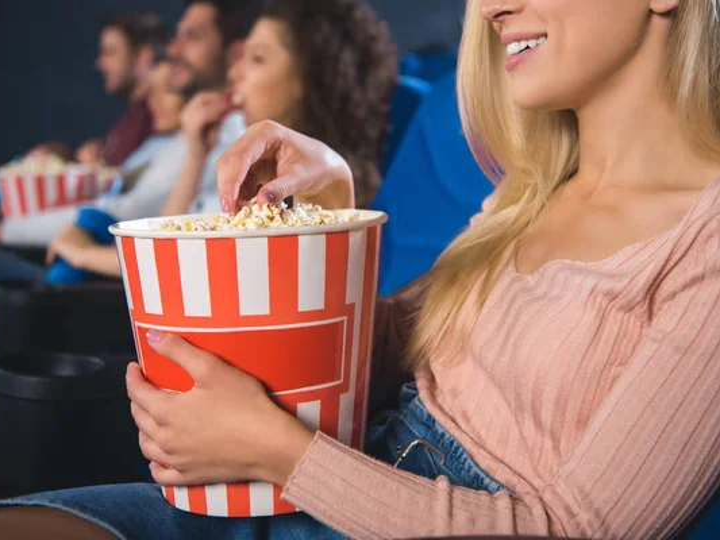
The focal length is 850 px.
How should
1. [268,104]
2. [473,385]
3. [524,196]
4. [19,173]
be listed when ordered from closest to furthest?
[473,385] < [524,196] < [268,104] < [19,173]

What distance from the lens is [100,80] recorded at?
5159 mm

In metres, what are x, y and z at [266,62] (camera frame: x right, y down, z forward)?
(-0.26, -0.58, 2.36)

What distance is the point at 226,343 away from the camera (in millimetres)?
736

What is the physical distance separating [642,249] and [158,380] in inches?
18.3

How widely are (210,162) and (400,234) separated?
0.81m

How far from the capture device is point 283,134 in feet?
3.14

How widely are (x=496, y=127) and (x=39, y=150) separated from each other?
3232mm

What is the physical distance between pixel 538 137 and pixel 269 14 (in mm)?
1490

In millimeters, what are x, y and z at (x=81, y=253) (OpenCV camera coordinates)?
(-726, -44, 2213)

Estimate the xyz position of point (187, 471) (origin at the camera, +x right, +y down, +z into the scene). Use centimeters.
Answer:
(-16, 18, 77)

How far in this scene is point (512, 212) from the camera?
1052 millimetres

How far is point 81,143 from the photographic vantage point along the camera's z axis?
5.15 m

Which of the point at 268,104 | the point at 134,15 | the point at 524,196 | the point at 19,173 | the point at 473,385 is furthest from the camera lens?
the point at 134,15

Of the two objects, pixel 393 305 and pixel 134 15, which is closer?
pixel 393 305

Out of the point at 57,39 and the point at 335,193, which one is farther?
the point at 57,39

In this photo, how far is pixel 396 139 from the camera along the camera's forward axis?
2.36 metres

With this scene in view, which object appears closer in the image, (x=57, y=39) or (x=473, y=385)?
(x=473, y=385)

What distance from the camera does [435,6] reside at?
12.5ft

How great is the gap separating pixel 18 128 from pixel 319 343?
16.1ft

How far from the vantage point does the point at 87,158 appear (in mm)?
4127

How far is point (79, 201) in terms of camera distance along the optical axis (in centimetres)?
297

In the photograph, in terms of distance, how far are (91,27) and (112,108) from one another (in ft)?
1.61
